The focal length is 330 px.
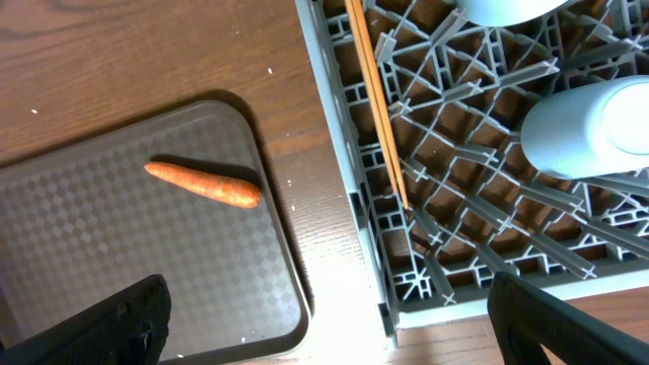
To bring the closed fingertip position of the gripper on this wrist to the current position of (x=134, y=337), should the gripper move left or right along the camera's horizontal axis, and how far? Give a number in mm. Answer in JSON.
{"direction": "left", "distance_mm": 47}

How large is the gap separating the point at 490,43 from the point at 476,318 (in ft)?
0.945

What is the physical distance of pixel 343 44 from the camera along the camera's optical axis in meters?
0.326

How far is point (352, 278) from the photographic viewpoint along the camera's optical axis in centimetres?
37.3

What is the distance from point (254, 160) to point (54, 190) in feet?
0.851

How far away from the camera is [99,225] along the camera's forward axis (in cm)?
40.0

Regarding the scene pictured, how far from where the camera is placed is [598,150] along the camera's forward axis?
0.671 ft

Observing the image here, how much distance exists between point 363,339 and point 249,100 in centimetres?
30.1

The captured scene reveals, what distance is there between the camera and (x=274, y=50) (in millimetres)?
344

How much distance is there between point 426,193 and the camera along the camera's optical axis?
0.340m

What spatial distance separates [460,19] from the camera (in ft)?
0.797

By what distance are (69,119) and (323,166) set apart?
307mm

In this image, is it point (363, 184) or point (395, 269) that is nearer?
point (363, 184)

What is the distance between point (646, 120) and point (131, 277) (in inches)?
19.84

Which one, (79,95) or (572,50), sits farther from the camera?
(79,95)

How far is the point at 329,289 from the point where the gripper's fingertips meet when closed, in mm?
298

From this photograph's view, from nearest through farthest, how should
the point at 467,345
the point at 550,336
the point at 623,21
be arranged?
the point at 550,336, the point at 623,21, the point at 467,345

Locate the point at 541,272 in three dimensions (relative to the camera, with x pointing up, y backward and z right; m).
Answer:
(-0.094, -0.336, 0.226)

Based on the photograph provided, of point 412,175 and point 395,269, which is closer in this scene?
point 412,175

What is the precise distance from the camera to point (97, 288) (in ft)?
1.360

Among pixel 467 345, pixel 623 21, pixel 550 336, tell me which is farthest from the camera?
pixel 467 345

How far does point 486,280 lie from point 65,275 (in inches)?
19.91

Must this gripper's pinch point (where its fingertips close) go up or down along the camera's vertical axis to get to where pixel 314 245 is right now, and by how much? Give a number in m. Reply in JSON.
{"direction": "down", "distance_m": 0.038}

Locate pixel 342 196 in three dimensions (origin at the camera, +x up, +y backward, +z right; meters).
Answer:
(-0.017, -0.360, 0.023)

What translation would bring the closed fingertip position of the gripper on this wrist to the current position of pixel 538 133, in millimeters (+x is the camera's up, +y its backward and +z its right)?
(72, -162, 171)

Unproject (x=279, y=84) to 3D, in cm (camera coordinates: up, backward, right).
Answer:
(10.2, -34.9, -4.5)

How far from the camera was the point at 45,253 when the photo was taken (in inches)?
16.37
